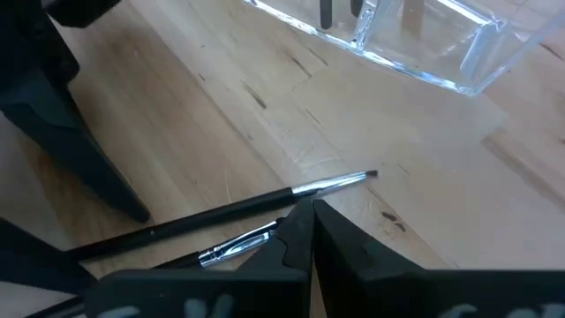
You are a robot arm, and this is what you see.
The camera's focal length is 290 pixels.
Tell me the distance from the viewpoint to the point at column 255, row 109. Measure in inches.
approximately 4.7 in

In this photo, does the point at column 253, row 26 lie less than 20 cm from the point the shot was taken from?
yes

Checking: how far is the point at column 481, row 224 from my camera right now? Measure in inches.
approximately 4.1 in

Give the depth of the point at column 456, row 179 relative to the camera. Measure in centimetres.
approximately 10.9 cm

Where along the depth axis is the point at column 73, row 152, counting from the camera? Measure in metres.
approximately 0.092 m

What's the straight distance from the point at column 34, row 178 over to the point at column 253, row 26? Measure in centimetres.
approximately 11.2 cm

